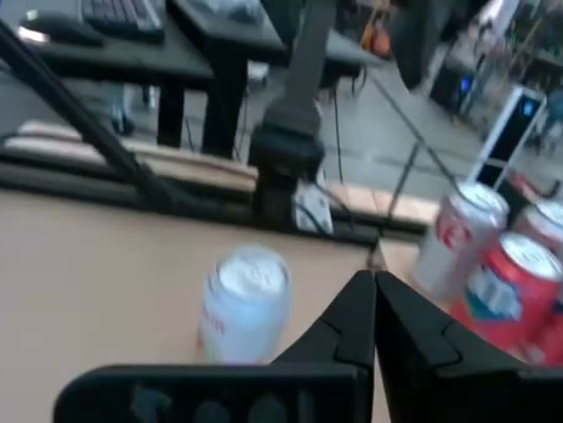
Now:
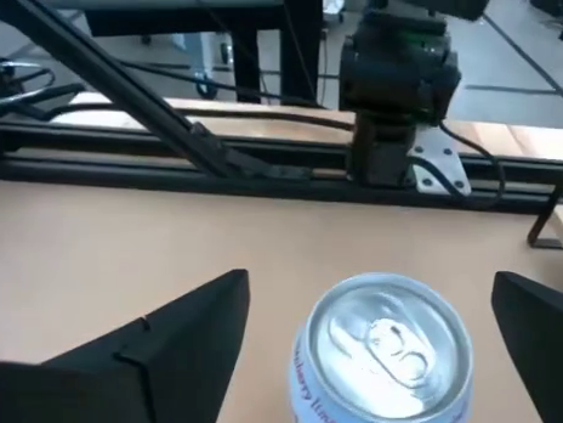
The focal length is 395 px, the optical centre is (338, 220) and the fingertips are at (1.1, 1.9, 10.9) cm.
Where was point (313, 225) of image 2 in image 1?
[220, 240]
